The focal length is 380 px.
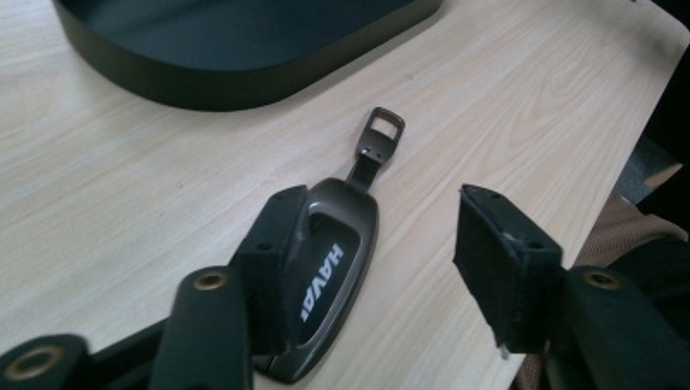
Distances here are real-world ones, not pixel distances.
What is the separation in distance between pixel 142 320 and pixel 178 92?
10.3 cm

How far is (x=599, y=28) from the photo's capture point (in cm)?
36.3

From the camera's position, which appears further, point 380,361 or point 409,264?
point 409,264

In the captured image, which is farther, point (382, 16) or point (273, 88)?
point (382, 16)

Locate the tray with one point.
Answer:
(242, 69)

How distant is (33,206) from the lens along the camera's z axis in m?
0.149

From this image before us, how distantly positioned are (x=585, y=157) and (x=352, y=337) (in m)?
0.213

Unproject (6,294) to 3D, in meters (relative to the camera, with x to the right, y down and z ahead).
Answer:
(-0.121, 0.035, 0.134)

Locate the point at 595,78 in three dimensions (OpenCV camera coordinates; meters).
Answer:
(0.216, -0.100, 0.317)

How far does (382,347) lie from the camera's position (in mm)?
161

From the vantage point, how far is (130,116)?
179 millimetres

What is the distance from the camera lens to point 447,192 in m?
0.212

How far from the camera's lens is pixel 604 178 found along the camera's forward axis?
0.255 m

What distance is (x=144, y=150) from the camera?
17.3 cm

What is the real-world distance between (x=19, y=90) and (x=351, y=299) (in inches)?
6.89

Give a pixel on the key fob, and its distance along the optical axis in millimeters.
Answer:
(323, 273), 154 millimeters

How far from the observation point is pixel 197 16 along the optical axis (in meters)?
0.220

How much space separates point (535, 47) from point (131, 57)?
11.87 inches

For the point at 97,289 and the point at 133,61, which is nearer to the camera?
the point at 97,289
